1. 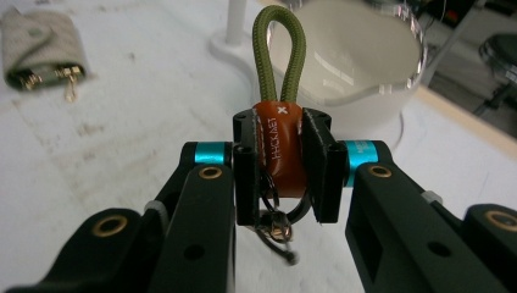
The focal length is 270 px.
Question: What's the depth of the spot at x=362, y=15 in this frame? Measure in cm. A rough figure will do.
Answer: The camera is 24 centimeters from the spot at x=362, y=15.

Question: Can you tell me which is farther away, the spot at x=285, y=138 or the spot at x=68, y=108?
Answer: The spot at x=68, y=108 is farther.

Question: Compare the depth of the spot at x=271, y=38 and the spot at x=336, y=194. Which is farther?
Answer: the spot at x=271, y=38

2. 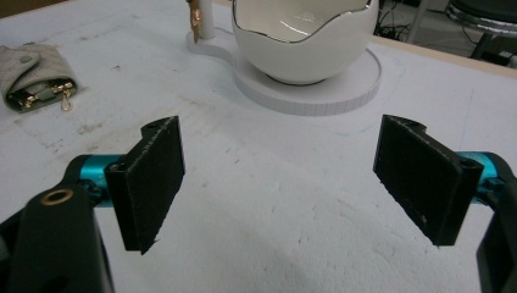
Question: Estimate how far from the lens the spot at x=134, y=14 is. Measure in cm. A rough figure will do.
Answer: I'd estimate 46 centimeters.

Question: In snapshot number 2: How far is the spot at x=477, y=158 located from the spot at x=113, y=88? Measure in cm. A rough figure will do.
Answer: approx 32 centimeters

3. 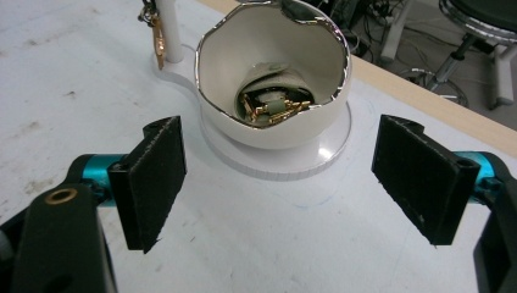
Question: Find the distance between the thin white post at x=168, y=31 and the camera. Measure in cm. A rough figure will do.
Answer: 29 centimeters from the camera.

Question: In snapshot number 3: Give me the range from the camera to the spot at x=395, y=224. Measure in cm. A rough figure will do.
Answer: 24 centimeters.

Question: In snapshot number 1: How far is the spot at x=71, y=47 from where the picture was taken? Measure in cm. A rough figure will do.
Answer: I'd estimate 26 centimeters.

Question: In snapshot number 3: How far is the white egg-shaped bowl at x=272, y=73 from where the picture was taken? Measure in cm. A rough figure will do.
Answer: Close to 21 centimeters.

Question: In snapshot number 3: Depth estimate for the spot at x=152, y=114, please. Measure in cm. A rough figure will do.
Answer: Looks like 29 centimeters.

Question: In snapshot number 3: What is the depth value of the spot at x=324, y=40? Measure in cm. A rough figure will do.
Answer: Roughly 23 centimeters.

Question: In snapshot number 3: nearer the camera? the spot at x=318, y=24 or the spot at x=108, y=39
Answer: the spot at x=318, y=24

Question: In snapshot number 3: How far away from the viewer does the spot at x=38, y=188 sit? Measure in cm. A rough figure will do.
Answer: 23 centimeters or so.

